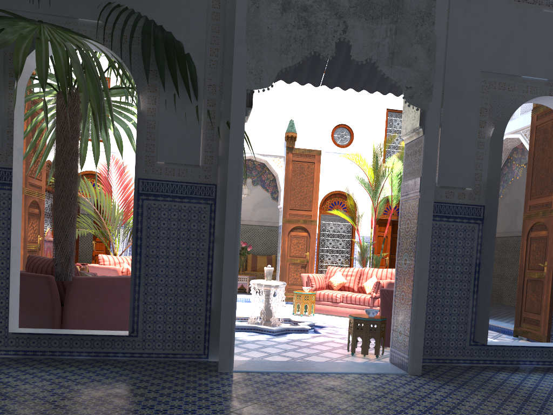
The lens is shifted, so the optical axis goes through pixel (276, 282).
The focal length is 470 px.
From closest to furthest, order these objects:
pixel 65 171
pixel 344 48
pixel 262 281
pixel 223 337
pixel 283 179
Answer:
pixel 223 337
pixel 65 171
pixel 344 48
pixel 262 281
pixel 283 179

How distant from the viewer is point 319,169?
25.1 ft

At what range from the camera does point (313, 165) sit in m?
7.65

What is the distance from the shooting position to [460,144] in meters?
3.17

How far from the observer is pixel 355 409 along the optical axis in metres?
2.17

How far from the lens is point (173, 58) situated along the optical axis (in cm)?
277

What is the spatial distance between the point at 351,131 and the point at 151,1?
5.42 meters

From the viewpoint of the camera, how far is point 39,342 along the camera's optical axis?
2.82 meters

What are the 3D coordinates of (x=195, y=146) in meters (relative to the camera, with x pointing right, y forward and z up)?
(-0.50, 2.89, 0.83)

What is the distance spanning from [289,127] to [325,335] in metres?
4.08

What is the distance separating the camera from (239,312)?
6.34m

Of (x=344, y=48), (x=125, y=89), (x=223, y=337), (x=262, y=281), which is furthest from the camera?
(x=262, y=281)

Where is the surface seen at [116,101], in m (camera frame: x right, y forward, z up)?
(-1.30, 3.83, 1.46)

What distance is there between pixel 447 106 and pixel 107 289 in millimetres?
2755

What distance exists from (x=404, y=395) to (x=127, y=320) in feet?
7.65

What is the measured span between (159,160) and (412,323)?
1835mm

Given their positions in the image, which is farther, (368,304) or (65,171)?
(368,304)

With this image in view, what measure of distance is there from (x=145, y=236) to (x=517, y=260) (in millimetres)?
7994

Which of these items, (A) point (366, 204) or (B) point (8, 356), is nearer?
(B) point (8, 356)

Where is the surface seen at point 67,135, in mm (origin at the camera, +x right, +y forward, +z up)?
(-1353, 3065, 948)

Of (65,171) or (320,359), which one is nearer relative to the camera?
(65,171)

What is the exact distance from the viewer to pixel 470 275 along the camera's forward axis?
10.7 feet

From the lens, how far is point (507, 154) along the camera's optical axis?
607cm
